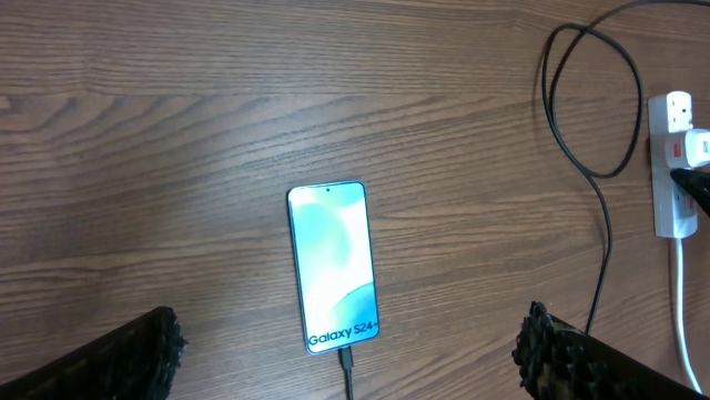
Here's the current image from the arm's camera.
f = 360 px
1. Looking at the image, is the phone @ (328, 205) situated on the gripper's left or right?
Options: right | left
left
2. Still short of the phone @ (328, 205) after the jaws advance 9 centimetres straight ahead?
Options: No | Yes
Yes
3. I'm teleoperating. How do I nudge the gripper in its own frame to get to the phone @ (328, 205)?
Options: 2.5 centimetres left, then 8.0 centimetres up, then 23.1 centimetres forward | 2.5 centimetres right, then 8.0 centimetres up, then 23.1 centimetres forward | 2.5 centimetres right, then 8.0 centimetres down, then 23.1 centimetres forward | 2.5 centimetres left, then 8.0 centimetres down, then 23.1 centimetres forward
2.5 centimetres left, then 8.0 centimetres down, then 23.1 centimetres forward
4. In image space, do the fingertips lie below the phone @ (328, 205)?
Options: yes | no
yes
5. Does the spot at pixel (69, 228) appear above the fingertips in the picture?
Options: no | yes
yes
